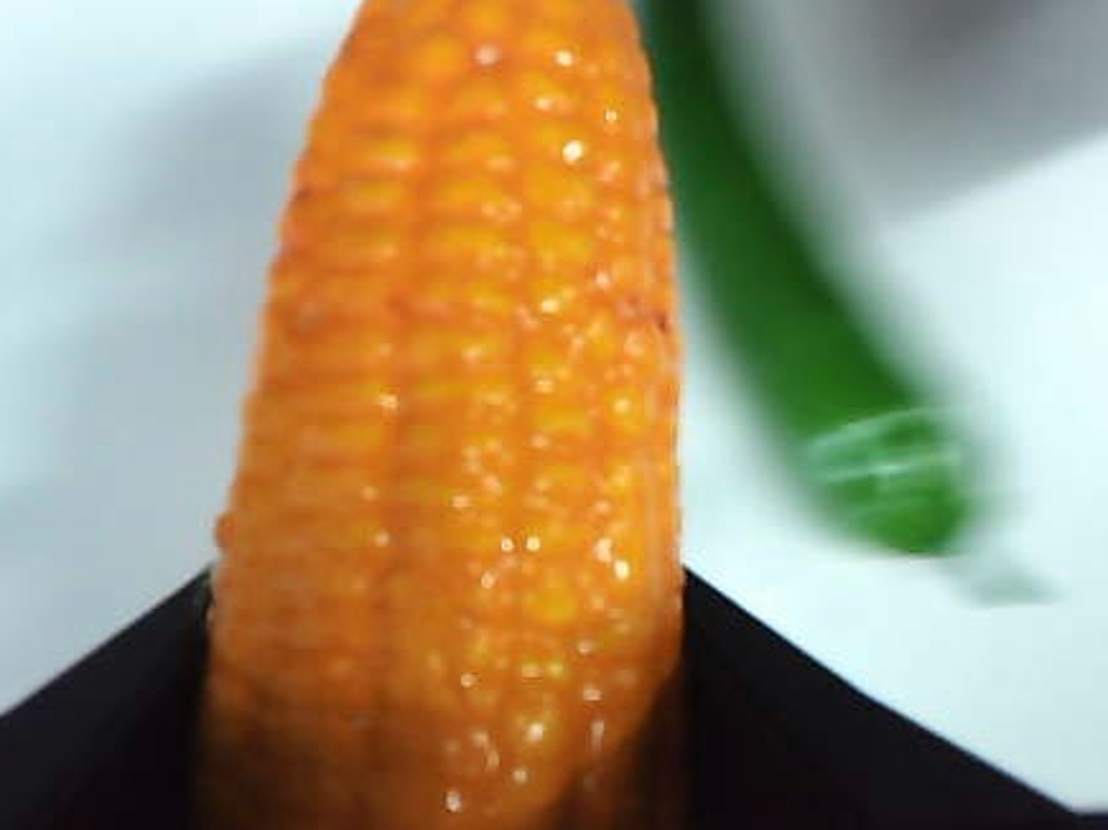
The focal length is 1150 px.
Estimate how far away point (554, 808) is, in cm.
9.3
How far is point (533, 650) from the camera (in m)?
0.094
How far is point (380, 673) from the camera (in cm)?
9.4
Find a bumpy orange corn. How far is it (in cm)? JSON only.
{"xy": [439, 759], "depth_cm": 9.2}
